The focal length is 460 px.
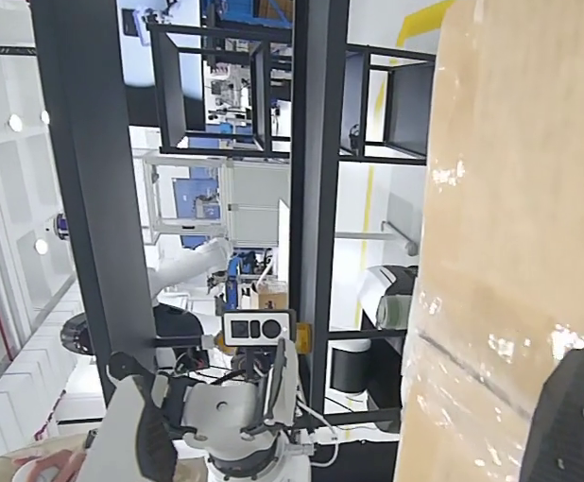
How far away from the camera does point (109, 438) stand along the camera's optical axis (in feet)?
0.323

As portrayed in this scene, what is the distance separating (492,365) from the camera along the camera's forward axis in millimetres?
137

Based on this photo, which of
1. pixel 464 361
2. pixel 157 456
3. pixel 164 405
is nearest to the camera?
pixel 157 456

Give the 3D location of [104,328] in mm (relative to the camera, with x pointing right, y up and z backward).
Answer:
(-254, -126, -665)

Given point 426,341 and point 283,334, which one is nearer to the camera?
point 426,341

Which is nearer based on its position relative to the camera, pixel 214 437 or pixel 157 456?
pixel 157 456

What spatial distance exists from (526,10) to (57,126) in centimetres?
59.3

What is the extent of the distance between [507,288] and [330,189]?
558 mm

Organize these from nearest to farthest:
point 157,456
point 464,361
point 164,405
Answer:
point 157,456 < point 464,361 < point 164,405

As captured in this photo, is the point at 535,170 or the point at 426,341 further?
the point at 426,341

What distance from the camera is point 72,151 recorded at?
61.9cm

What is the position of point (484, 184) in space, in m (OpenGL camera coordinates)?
(0.060, 0.017, -0.144)

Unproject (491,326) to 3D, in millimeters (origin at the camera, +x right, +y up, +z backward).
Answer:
(63, -28, -138)

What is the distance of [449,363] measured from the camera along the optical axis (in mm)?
164

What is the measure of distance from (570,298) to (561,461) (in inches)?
1.74

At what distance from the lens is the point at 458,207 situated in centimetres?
15.9

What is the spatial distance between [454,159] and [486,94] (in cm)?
2.6

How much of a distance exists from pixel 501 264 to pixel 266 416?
0.233 metres

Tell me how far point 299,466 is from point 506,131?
0.404 m

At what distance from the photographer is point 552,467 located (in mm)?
78

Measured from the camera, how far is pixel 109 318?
0.679 m

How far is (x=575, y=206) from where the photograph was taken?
0.103m

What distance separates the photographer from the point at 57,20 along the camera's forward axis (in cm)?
59.5
